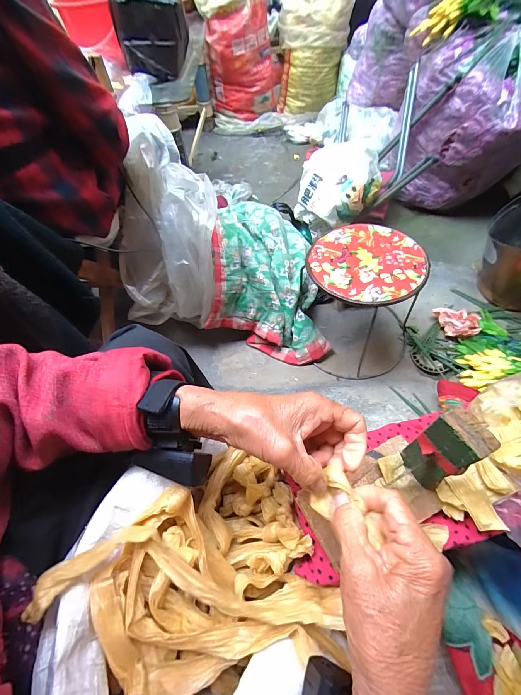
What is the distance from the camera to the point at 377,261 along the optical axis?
0.742 metres

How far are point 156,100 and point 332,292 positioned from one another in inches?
35.66

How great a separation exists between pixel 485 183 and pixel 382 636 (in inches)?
55.61

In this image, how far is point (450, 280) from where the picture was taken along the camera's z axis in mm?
1070

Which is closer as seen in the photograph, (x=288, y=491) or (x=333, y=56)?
(x=288, y=491)

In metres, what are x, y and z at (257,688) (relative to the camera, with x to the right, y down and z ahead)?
(-0.002, 0.257, 0.231)

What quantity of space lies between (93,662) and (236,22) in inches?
78.92

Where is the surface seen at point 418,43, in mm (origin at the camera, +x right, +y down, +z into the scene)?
(520, -1000, 1009)

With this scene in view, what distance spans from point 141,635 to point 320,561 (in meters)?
0.167

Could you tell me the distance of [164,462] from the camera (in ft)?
0.919

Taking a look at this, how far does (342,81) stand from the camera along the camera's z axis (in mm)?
1497

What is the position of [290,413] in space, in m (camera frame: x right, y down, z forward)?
(0.024, 0.053, 0.246)

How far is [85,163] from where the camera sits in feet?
2.087

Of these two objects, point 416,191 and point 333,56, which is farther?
point 333,56

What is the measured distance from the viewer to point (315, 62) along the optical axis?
4.685 feet

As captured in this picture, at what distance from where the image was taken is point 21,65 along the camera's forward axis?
51.3 centimetres

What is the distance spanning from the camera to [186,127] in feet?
5.896

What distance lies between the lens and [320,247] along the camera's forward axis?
78.3cm

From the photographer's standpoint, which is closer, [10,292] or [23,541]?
[23,541]

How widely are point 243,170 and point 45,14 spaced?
1141mm

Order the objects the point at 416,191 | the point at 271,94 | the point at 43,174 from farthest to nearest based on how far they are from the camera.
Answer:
the point at 271,94, the point at 416,191, the point at 43,174

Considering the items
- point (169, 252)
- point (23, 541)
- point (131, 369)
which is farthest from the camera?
point (169, 252)

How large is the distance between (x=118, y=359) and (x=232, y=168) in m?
1.458
